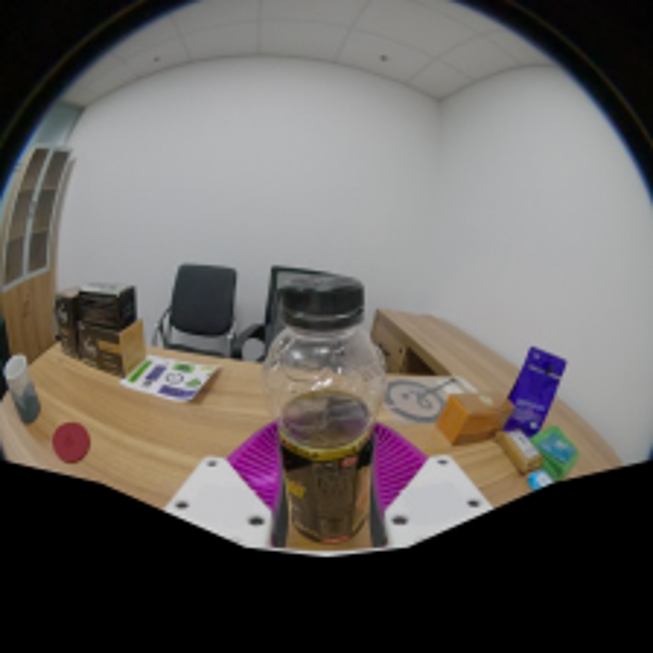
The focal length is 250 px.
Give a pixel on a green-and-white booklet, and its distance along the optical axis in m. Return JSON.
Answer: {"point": [167, 377], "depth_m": 0.43}
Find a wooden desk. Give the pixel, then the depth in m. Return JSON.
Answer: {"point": [176, 409], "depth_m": 0.36}
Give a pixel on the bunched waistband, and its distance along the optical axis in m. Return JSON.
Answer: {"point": null, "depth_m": null}
